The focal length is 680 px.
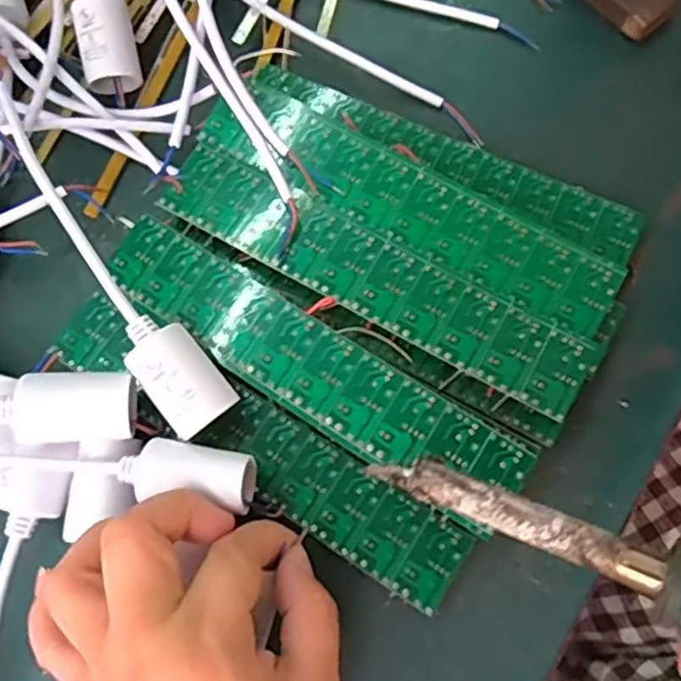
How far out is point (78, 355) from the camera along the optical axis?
12.42 inches

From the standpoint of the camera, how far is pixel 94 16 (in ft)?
1.109

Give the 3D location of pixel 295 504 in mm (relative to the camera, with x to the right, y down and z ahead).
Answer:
(-19, 70, 295)

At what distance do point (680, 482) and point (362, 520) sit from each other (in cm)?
21.5

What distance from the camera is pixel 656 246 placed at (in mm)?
330

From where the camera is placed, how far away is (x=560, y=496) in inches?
11.87

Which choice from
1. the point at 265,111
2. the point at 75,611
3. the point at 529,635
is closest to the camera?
the point at 75,611

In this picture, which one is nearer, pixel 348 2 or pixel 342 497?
pixel 342 497

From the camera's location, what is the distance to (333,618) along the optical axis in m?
0.263

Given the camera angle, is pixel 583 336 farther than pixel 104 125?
No

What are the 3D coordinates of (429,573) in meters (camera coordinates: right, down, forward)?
(0.037, 0.096, 0.285)

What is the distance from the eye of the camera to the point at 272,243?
30.7cm

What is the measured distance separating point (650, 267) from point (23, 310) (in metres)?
0.311

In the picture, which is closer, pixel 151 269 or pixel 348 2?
pixel 151 269

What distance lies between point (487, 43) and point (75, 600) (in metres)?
0.327

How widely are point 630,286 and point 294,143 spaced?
0.577 ft

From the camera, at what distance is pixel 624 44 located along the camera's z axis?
1.159 feet

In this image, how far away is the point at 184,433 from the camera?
28.5cm

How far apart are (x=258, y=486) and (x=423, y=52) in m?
0.245

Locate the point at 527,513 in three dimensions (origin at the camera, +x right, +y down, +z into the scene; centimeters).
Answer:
(6.1, 5.6, 22.1)

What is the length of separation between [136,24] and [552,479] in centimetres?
31.6

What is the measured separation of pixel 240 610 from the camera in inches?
9.26

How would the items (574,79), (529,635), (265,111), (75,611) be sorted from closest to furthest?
(75,611), (529,635), (265,111), (574,79)
